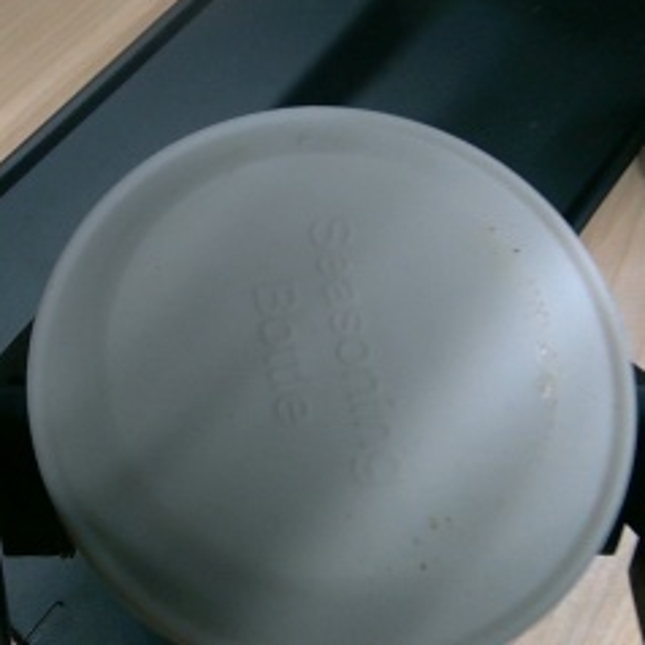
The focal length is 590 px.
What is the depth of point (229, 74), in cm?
30.4
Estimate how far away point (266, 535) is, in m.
0.068
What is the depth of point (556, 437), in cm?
7.2
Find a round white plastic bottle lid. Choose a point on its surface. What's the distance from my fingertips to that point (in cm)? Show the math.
Where the fingertips would meet: at (296, 331), depth ≈ 11.2 cm
Round white plastic bottle lid: at (331, 388), depth ≈ 7.4 cm
Forward = object depth - fingertip depth = 7.4 - 11.2 = -3.8 cm
Right of the fingertips ≈ 0.1 cm
Down from the fingertips ≈ 0.7 cm
Total distance = √(forward² + right² + down²) = √((-3.8)² + 0.1² + 0.7²) = 3.9 cm
